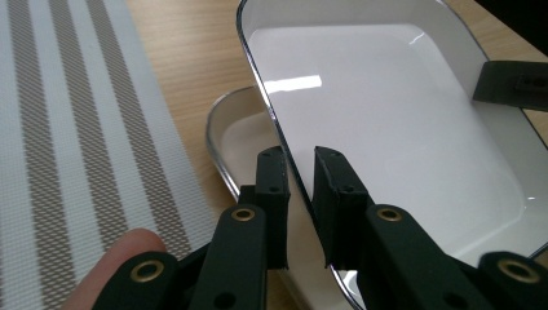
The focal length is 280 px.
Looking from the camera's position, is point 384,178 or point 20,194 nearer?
point 20,194

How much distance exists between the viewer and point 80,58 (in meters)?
0.174

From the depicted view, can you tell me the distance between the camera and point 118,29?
19.7cm

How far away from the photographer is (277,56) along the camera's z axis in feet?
0.574

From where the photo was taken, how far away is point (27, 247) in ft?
0.375

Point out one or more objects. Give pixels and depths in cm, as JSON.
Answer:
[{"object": "top tray", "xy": [389, 116], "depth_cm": 18.1}]

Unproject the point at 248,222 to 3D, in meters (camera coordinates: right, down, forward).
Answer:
(-0.006, 0.016, 0.068)

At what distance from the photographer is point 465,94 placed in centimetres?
20.4

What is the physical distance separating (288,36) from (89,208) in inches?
5.90

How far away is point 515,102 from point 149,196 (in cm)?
20.9

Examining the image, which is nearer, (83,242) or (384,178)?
(83,242)

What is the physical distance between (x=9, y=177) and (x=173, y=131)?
0.076 m

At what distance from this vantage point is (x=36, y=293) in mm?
107

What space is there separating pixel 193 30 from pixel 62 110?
11.2 cm

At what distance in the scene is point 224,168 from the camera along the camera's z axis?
0.485ft

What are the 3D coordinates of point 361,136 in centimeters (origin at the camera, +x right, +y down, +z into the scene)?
(5.3, -1.2, 17.0)

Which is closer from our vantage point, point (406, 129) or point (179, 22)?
point (406, 129)

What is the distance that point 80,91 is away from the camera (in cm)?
16.1
